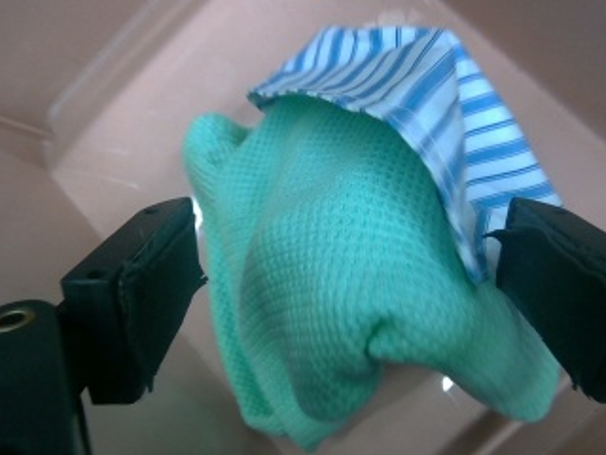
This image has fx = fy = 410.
Q: Depth of the surface at (264, 152) from the viewer?
A: approximately 12.4 centimeters
Q: Estimate the real-world distance between the surface at (455, 414) and the surface at (506, 19).
A: approximately 15.6 centimeters
Q: For this image, determine the depth of the surface at (57, 54).
A: approximately 17.6 centimeters
Q: Need the farther of the surface at (142, 65) and the surface at (455, 414) from the camera.
A: the surface at (142, 65)
Q: Compute the norm of the vector from the surface at (142, 65) to the surface at (572, 184).
A: approximately 18.9 centimeters
